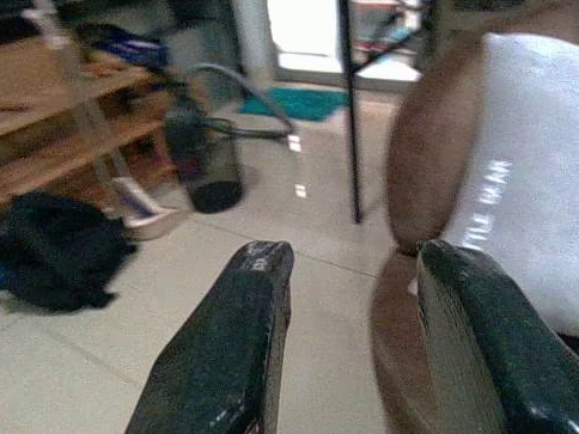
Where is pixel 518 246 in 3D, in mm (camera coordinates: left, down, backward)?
(-260, 34, -538)

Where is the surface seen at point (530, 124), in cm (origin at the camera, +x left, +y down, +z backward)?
(-30.2, -11.5, -59.0)

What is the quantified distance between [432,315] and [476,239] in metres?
0.506

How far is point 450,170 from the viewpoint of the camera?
0.680 metres

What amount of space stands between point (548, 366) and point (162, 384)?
0.049 meters

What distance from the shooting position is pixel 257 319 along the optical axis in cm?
7.0

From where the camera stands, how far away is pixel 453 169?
679 millimetres

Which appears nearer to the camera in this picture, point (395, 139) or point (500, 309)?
point (500, 309)

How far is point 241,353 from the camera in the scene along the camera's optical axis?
65 millimetres

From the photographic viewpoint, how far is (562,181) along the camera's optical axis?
0.548 metres

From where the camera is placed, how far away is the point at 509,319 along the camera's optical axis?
66mm

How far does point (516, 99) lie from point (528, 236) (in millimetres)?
193

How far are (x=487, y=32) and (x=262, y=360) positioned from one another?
2.643 ft

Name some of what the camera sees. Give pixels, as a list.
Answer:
- teal mat [305,104]

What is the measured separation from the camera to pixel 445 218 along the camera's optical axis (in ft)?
2.275

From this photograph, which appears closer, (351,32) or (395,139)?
(395,139)

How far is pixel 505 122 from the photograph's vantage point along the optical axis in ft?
2.010

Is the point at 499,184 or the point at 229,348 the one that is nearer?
the point at 229,348
